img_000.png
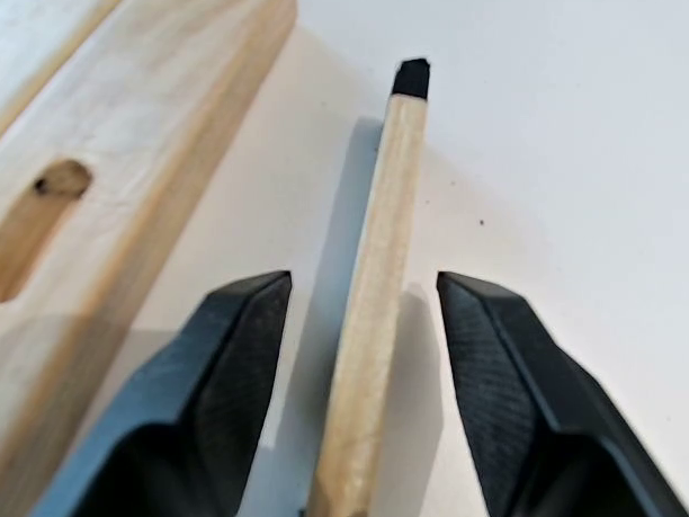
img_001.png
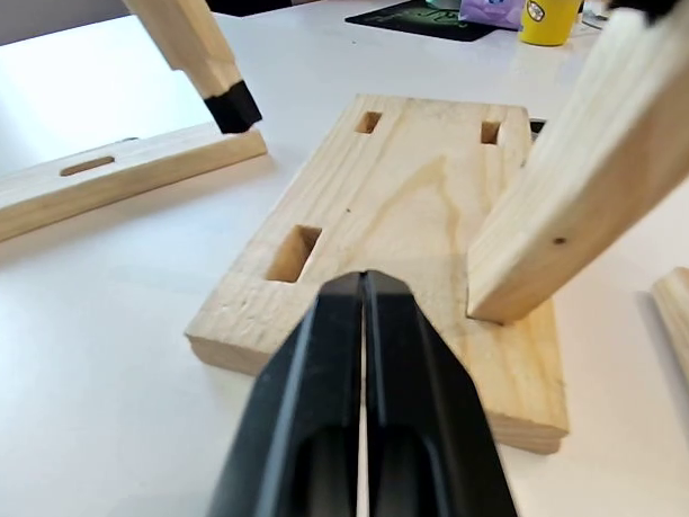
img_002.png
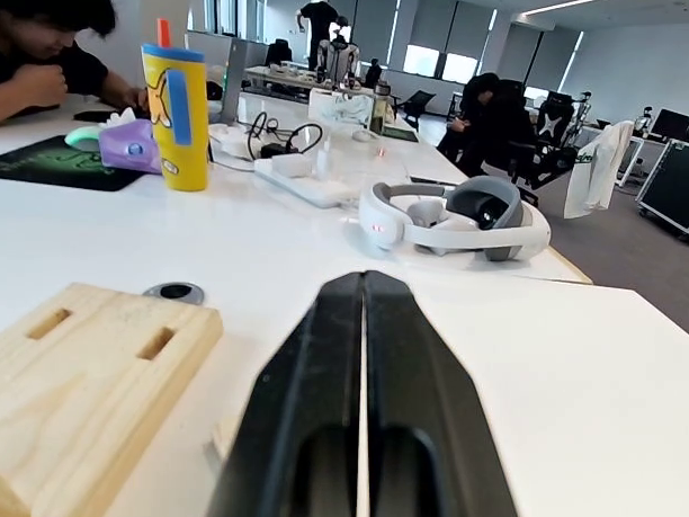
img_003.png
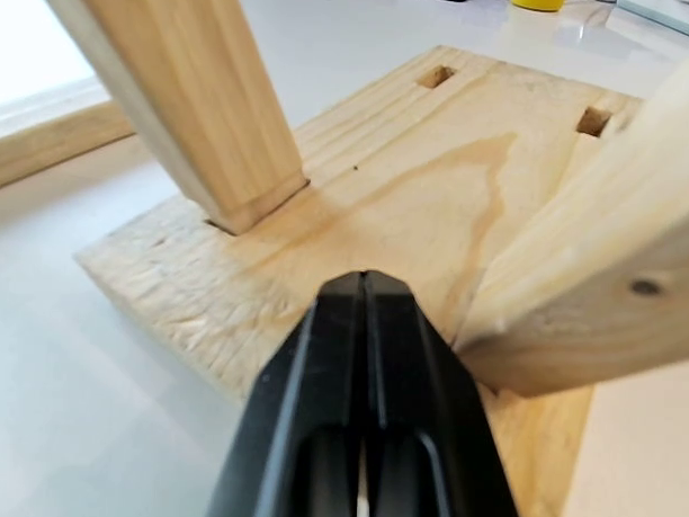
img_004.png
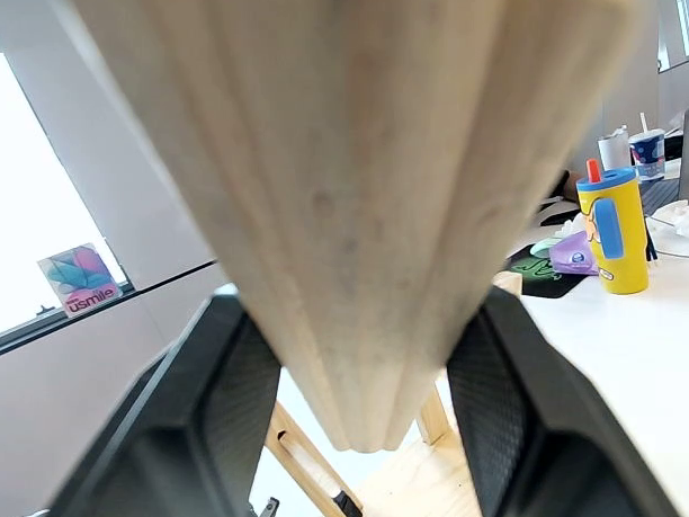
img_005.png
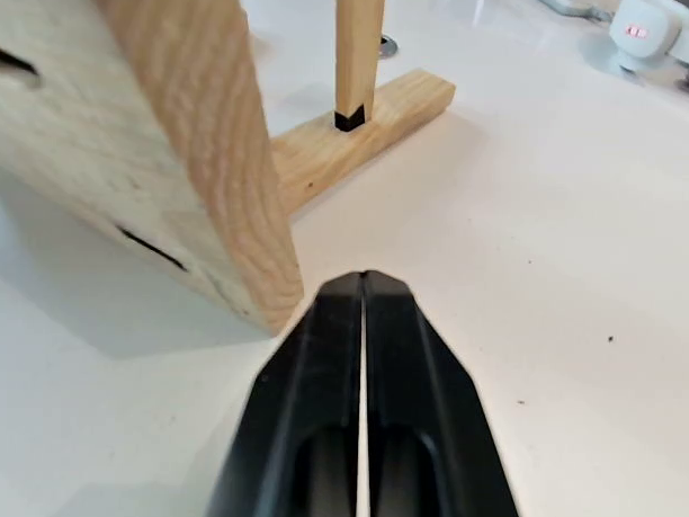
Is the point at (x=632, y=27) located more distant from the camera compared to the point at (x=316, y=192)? yes
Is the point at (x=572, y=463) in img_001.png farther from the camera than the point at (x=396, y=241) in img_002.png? no
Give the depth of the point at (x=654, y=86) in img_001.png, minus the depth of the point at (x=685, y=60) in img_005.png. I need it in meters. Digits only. -0.258
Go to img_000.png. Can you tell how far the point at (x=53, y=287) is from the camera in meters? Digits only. 0.066
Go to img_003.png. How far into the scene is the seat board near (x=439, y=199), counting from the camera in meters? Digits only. 0.132
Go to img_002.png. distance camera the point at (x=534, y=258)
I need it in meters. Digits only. 0.566
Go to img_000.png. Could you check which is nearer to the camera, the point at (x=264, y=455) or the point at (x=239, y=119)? point at (x=264, y=455)
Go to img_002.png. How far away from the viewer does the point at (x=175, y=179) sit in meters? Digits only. 0.596
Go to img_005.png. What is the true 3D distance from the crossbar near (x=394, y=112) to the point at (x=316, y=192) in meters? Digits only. 0.082
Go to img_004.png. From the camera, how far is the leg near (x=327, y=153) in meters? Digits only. 0.045
